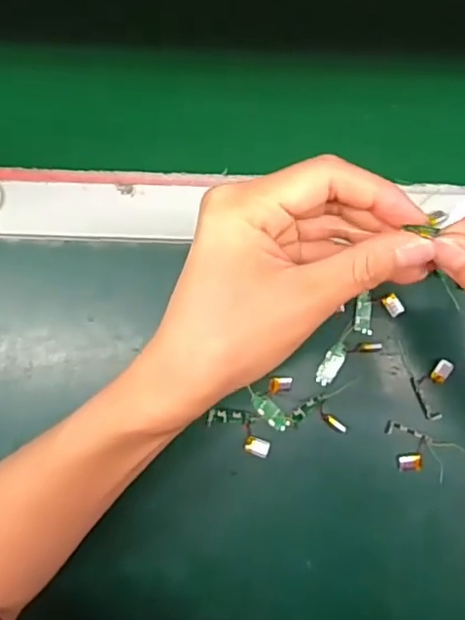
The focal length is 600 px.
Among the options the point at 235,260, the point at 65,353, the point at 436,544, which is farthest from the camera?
the point at 65,353

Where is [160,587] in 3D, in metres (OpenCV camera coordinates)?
(-0.040, 0.168, 0.405)

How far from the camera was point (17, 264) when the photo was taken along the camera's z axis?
44.3 centimetres

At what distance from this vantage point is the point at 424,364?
38.8cm

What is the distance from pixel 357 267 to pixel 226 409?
204 mm

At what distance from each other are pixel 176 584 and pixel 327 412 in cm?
14.0

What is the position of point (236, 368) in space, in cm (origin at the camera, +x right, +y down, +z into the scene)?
(0.3, 2.0, 22.7)

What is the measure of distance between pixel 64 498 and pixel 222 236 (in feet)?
0.495

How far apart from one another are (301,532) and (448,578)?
0.098 metres

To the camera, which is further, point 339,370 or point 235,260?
point 339,370

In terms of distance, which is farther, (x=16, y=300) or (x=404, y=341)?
(x=16, y=300)

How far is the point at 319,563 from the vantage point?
39.7cm

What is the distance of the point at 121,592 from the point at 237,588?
7.1cm

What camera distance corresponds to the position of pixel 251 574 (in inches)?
15.88

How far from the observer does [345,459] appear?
393 millimetres

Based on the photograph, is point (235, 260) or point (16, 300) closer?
point (235, 260)

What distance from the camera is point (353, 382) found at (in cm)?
39.4

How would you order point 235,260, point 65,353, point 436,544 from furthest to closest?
point 65,353, point 436,544, point 235,260

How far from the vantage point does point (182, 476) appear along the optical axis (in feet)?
1.340

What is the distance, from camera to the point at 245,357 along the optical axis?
8.90 inches

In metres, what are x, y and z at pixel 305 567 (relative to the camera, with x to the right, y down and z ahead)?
(0.050, 0.161, 0.398)

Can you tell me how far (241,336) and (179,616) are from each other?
25.5 centimetres

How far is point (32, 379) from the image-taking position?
17.02 inches
